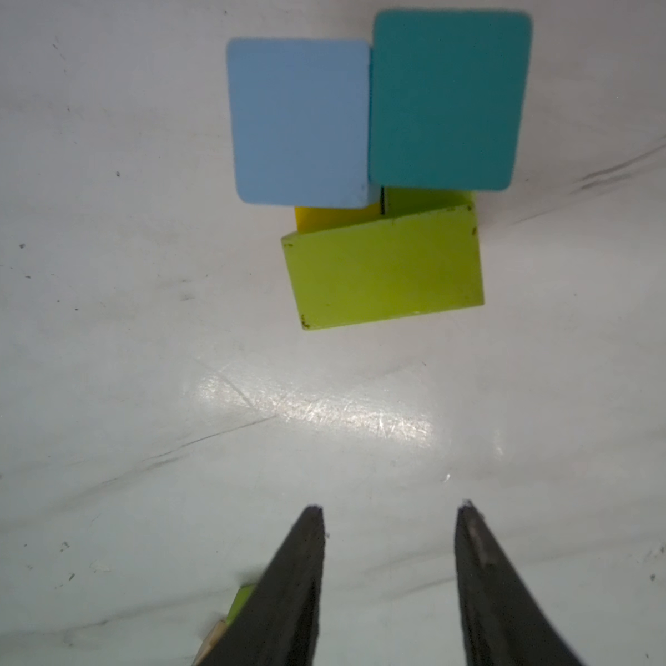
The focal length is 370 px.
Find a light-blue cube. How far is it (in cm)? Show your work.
Position in the image: (298, 81)
Opposite edges: (232, 127), (368, 118)
Span in the image = sqrt((368 - 232)**2 + (127 - 118)**2) = 136 px
Real span ~ 2.9 cm
Distance = focal length * real span / span in the image = 370 * 2.9 / 136 = 7.9 cm
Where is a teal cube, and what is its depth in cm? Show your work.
Position in the image: (450, 61)
Opposite edges: (371, 96), (522, 101)
Span in the image = sqrt((522 - 371)**2 + (101 - 96)**2) = 151 px
Real span ~ 2.9 cm
Distance = focal length * real span / span in the image = 370 * 2.9 / 151 = 7.1 cm
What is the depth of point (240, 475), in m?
0.20
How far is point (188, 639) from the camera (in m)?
0.25
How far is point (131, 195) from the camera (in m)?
0.16
